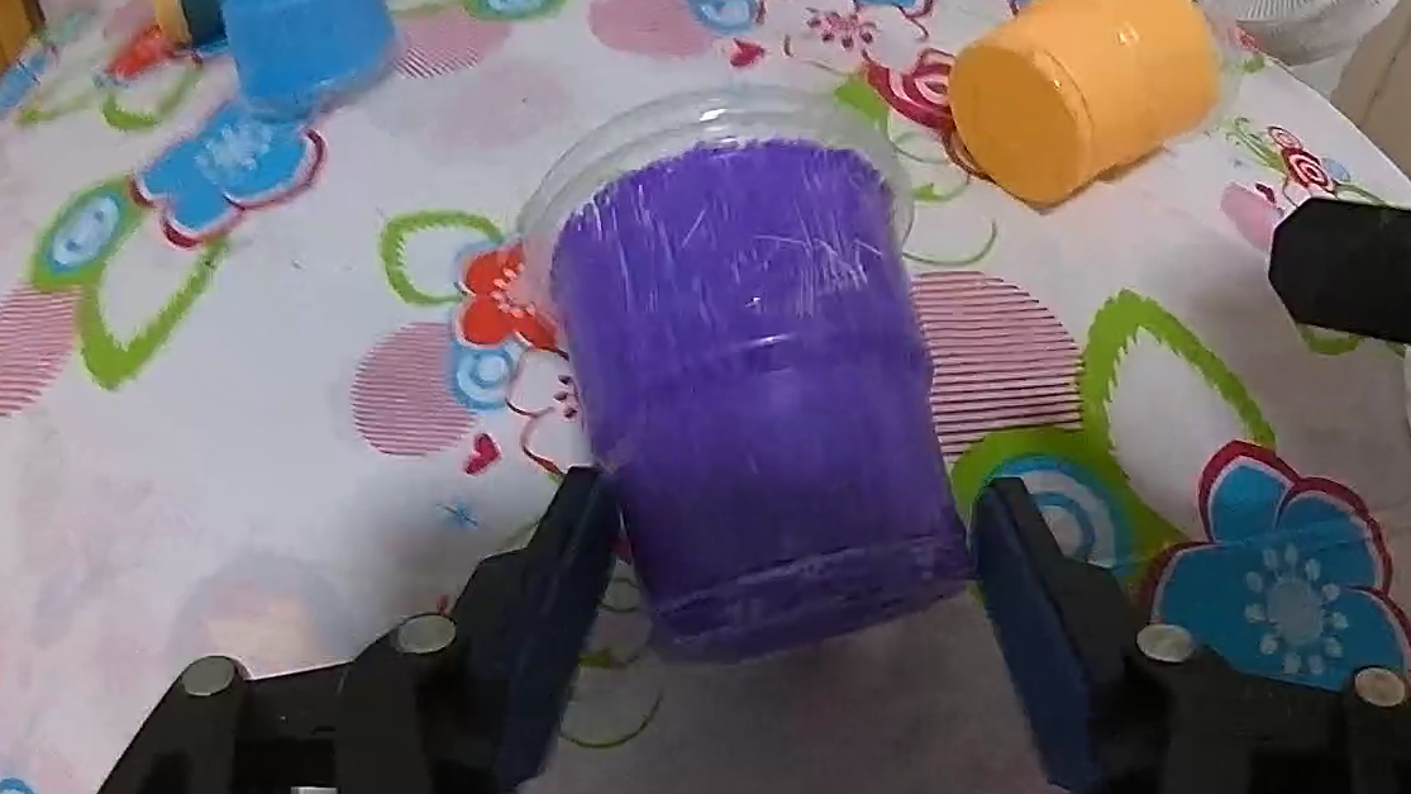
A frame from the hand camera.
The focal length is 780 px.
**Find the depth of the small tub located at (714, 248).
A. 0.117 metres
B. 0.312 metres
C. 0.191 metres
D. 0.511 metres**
A. 0.117 metres

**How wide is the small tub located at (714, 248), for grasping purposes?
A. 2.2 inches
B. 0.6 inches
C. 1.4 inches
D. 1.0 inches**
A. 2.2 inches

